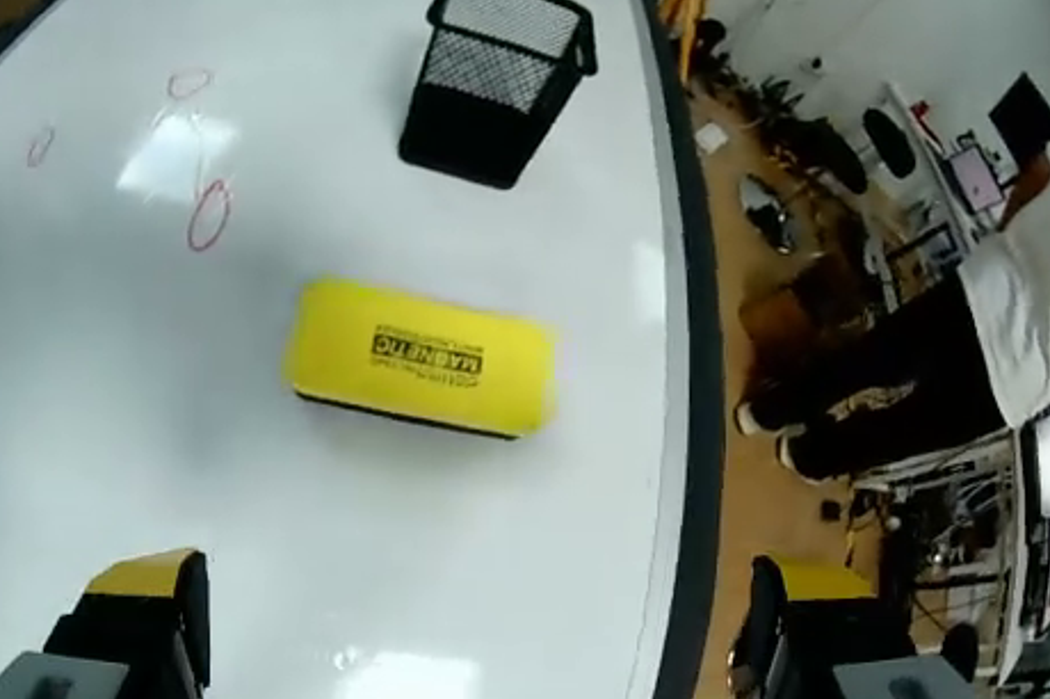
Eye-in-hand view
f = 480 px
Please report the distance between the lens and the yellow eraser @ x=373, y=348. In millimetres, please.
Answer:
189 millimetres.
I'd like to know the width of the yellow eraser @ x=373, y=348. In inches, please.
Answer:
Maybe 2.0 inches.
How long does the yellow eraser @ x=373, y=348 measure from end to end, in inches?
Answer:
About 4.3 inches.
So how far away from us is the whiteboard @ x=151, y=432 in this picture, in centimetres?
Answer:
Roughly 17.2 centimetres.
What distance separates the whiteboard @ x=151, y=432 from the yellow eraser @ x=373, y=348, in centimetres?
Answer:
~10.8 centimetres
